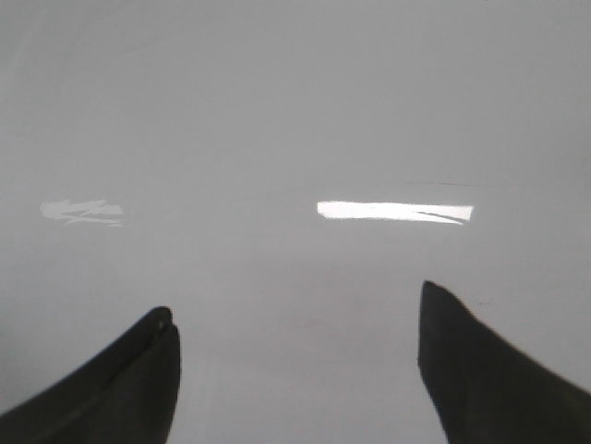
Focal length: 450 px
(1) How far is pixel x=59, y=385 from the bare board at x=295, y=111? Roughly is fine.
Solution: 35 centimeters
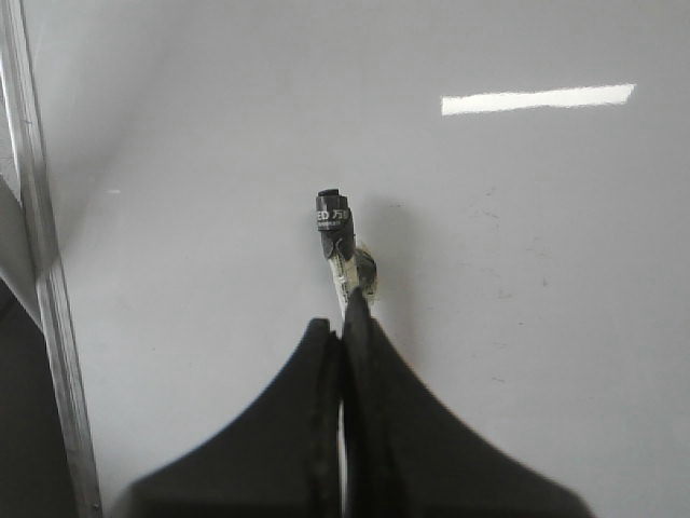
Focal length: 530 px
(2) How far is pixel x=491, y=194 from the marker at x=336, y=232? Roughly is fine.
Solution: 10 centimeters
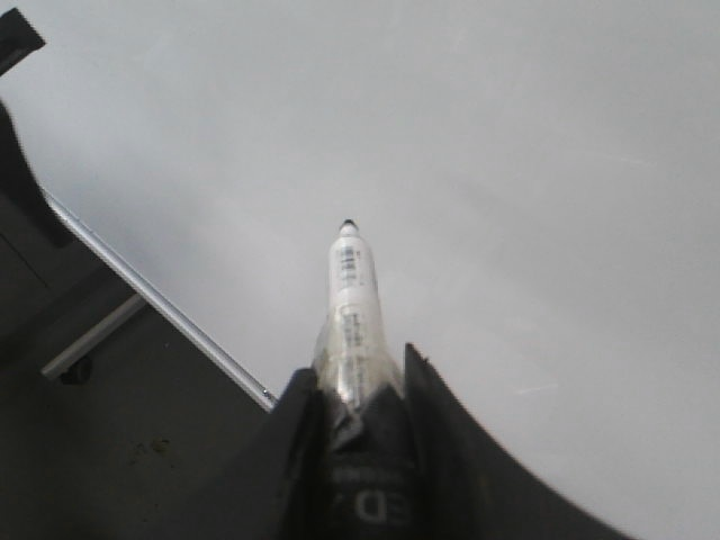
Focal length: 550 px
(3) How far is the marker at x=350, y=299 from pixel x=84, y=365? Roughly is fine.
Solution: 125 centimeters
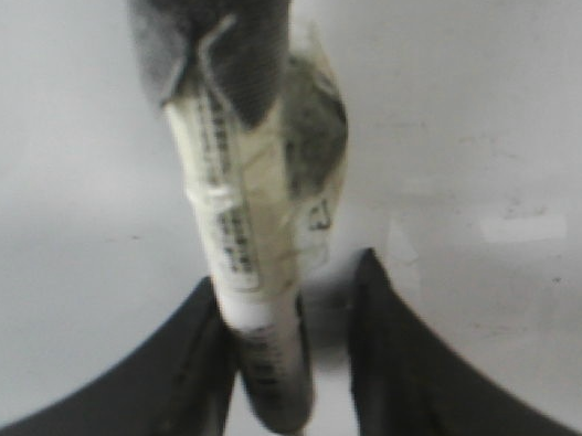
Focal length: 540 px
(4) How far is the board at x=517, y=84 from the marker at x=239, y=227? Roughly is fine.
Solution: 6 centimeters
